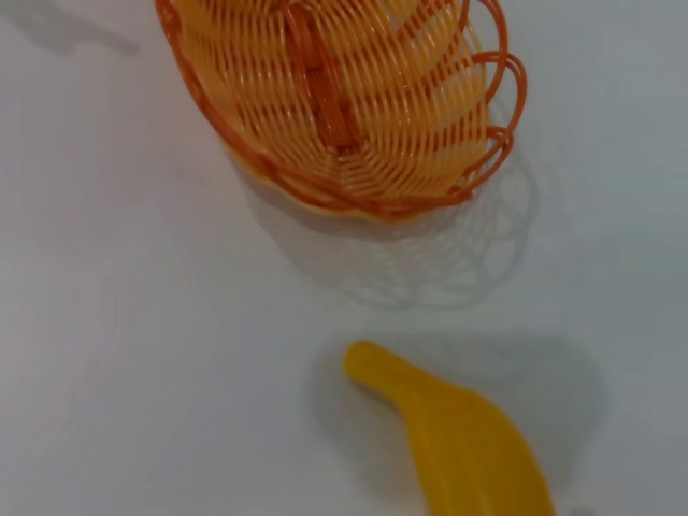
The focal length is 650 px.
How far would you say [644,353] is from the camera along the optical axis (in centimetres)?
24.6

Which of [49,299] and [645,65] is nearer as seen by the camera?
[49,299]

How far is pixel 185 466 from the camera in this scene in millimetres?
203

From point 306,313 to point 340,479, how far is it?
0.057 meters

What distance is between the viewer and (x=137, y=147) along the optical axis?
247 millimetres

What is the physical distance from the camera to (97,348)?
21.4 centimetres

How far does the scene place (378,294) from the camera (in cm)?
23.8

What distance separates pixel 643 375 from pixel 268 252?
145 millimetres

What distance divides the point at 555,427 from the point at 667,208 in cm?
11.1

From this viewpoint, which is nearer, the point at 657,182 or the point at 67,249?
the point at 67,249

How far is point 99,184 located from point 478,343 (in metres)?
0.150

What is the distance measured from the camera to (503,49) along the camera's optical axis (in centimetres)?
24.9

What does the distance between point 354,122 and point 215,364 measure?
11.3 centimetres

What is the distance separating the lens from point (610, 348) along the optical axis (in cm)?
24.4

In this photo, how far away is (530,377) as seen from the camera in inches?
9.22

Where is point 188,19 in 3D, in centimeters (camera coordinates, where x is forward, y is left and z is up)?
(25.2, 6.2, 9.2)

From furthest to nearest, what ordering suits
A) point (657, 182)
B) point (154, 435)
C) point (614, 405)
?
point (657, 182) → point (614, 405) → point (154, 435)

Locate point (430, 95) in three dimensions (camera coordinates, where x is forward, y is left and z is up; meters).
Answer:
(0.270, -0.033, 0.068)

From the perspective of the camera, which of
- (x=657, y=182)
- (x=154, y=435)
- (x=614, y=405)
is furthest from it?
(x=657, y=182)

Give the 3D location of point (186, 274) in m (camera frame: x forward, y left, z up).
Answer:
(0.228, 0.058, -0.005)

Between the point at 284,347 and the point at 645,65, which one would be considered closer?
the point at 284,347

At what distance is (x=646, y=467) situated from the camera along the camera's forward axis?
0.228 meters

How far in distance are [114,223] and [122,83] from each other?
0.207 ft
